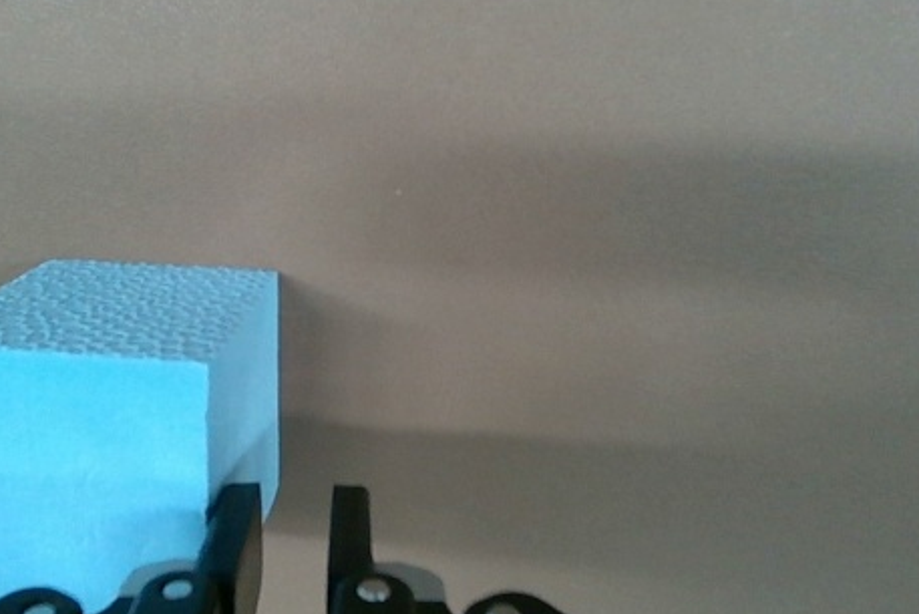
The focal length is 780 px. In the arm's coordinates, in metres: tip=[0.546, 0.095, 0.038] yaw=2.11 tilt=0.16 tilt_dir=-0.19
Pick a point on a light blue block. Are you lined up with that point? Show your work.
Light blue block: at (89, 399)
Where the gripper would land: (323, 447)
Gap right in the image ≈ -0.036 m
Gap up in the image ≈ 0.038 m
Image right, in the arm's axes = (cos(yaw), sin(yaw)) = (cos(2.11), sin(2.11)) = (-0.513, 0.858)
Image up, in the arm's axes = (-sin(yaw), cos(yaw)) = (-0.858, -0.513)
Move = gap right × image right + gap up × image up = -0.036 × (-0.513, 0.858) + 0.038 × (-0.858, -0.513) = (-0.014, -0.050) m
Goal = tip + move = (0.546, 0.095) + (-0.014, -0.050) = (0.532, 0.045) m
Distance to move = √((-0.014)² + (-0.050)²) = 0.052 m
Lined up (within 0.02 m)? 0.052 ≥ 0.02, so no
